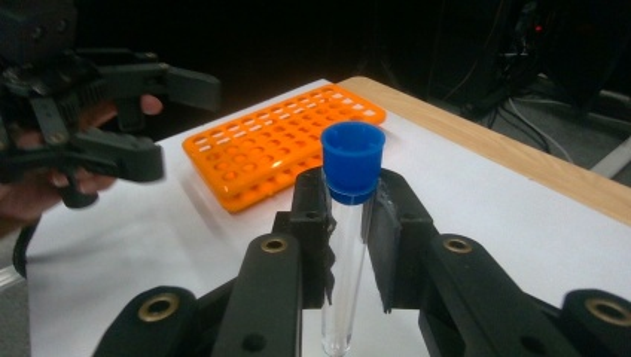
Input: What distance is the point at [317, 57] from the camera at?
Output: 1.381 m
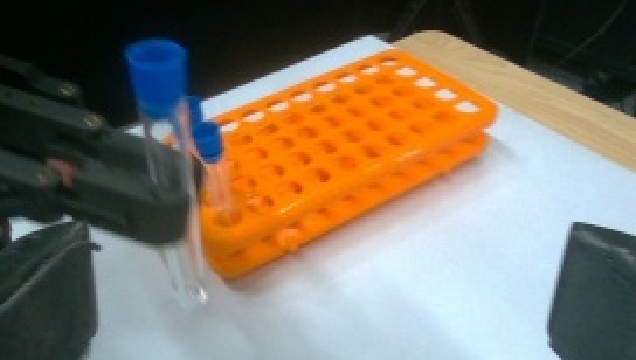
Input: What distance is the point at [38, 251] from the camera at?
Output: 0.072 m
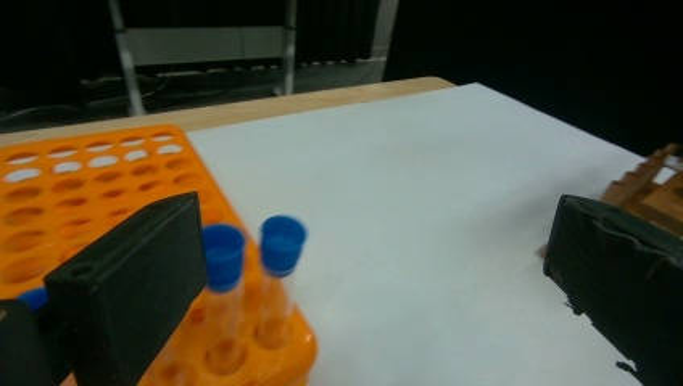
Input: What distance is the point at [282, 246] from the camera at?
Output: 0.119 m
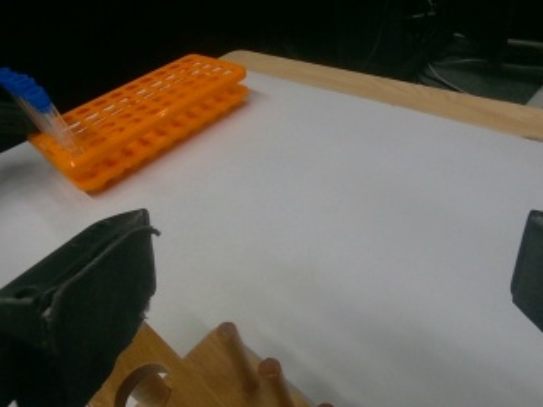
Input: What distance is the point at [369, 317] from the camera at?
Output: 0.240 m
